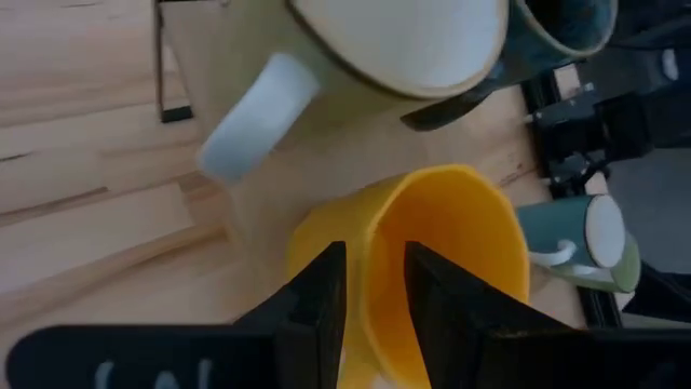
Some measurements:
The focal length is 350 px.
Can you see whether the spot at pixel (72, 209) or the spot at pixel (213, 230) is farther from the camera?

The spot at pixel (213, 230) is the farther one.

How much distance separates the camera from the spot at pixel (558, 163)?

It's roughly 562 mm from the lens.

Which is the more distant of the spot at pixel (396, 26) and the spot at pixel (194, 271)?

It would be the spot at pixel (194, 271).

camera to the spot at pixel (492, 304) distance pls

It's roughly 66 mm from the lens.

Quick one: depth of the spot at pixel (70, 131)?

I'd estimate 274 mm.

Not the pixel distance, the real one: how far is the spot at pixel (558, 163) from the spot at pixel (213, 230)?

Roughly 531 mm in a straight line.

